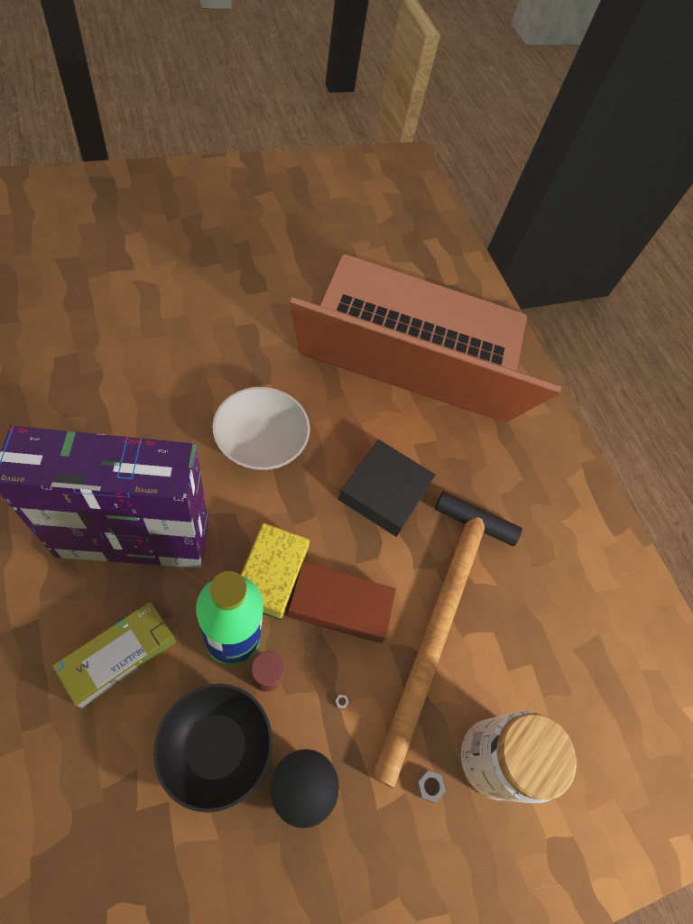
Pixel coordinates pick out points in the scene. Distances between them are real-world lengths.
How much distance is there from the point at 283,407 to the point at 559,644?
45.7 cm

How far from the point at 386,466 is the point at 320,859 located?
0.43 metres

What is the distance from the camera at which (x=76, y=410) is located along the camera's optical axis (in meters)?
0.76

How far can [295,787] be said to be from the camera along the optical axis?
53.8cm

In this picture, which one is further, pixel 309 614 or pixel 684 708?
pixel 684 708

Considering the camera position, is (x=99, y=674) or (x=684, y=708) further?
(x=684, y=708)

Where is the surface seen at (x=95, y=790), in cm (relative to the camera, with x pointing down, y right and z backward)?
(31.9, -24.3, -56.8)

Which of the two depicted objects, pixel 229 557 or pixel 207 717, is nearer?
pixel 207 717

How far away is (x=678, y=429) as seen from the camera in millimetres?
1809

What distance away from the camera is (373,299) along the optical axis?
91.1cm

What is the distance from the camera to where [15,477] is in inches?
19.69

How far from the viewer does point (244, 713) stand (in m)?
0.61

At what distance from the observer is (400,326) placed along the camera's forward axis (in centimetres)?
89.1

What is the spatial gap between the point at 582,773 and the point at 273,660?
0.36m

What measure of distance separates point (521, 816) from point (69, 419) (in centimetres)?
69.8

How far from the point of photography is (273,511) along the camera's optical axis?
2.403ft

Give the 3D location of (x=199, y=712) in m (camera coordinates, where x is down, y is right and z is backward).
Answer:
(0.258, -0.151, -0.604)

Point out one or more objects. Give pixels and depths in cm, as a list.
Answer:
- box [386,487]: 73.7 cm
